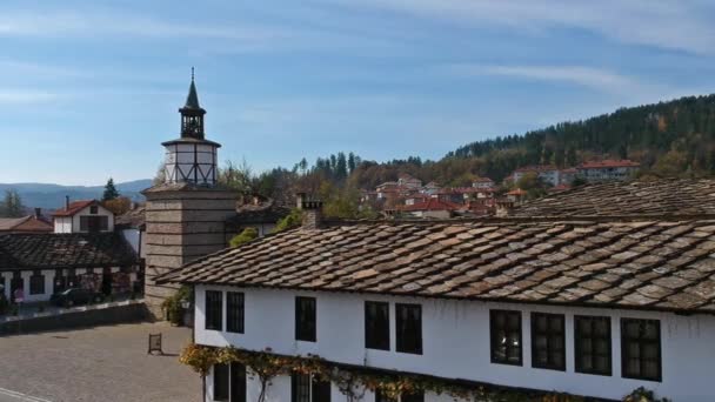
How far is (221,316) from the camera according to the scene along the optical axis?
65.1 feet

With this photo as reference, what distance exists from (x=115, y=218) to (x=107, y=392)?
35.3 metres

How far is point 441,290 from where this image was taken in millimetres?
14797

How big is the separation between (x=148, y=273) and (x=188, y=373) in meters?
17.3

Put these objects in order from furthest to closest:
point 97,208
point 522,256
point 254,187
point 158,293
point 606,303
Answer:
1. point 254,187
2. point 97,208
3. point 158,293
4. point 522,256
5. point 606,303

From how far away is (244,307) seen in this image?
19.3 m

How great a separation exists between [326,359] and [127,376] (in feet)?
38.3

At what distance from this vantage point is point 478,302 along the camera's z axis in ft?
49.5

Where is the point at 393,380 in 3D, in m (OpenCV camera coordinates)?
(0.79, 3.94, 16.30)

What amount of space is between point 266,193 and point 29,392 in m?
53.5

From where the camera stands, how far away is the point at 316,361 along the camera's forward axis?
17594 millimetres

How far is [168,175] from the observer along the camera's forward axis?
141 feet

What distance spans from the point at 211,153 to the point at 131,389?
68.5 feet

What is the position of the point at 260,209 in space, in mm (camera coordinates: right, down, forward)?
(-5965, 542, 45625)

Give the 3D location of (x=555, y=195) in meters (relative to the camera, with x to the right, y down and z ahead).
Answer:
(7.05, -0.19, 26.39)

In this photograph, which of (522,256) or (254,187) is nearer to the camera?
(522,256)

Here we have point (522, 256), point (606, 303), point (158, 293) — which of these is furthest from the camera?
point (158, 293)

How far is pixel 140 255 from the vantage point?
50156 mm

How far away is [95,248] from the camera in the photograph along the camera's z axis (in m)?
49.1

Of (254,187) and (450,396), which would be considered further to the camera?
(254,187)

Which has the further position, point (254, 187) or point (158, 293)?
point (254, 187)

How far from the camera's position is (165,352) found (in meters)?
31.2

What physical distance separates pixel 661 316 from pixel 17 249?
137 feet
